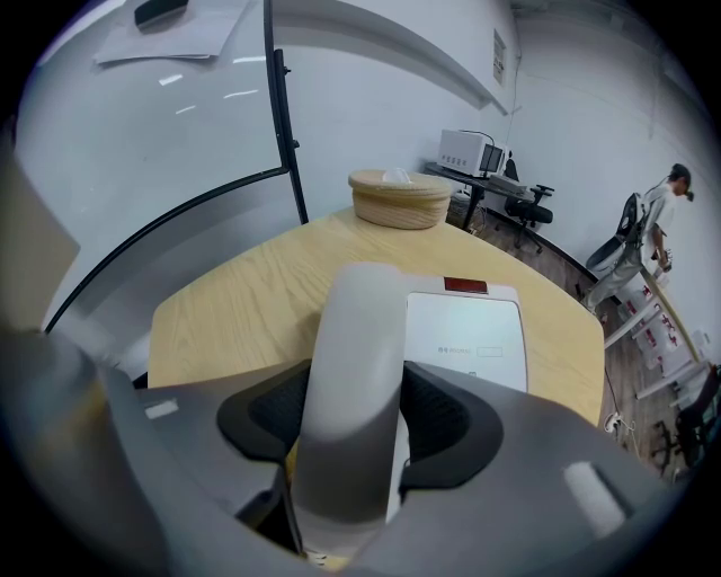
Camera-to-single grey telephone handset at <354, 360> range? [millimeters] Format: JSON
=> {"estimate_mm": 80}
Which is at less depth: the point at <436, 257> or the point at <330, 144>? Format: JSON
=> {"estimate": "point at <436, 257>"}
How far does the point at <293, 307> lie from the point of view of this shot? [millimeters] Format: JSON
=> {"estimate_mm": 216}
